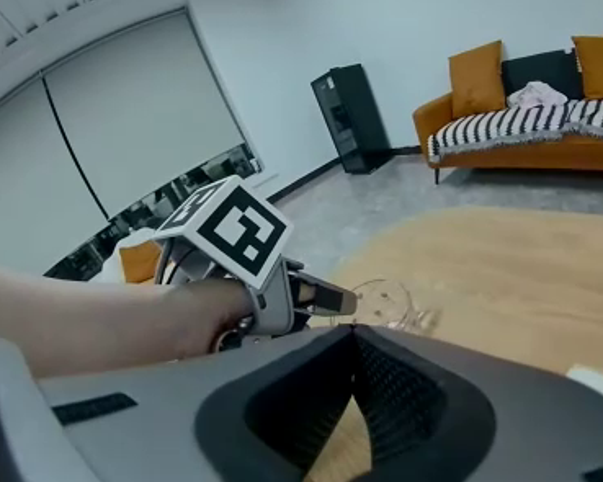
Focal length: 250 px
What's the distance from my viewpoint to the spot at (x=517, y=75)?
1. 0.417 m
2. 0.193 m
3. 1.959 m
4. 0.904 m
4. 0.904 m
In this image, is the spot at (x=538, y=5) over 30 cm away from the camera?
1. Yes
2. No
1. Yes
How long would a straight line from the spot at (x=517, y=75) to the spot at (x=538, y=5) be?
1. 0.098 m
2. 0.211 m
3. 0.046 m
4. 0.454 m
4. 0.454 m
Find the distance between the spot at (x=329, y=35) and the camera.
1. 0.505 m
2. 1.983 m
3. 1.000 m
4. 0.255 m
2. 1.983 m
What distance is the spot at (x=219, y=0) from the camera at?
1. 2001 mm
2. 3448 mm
1. 2001 mm
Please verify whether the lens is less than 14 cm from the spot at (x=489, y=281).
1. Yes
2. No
2. No
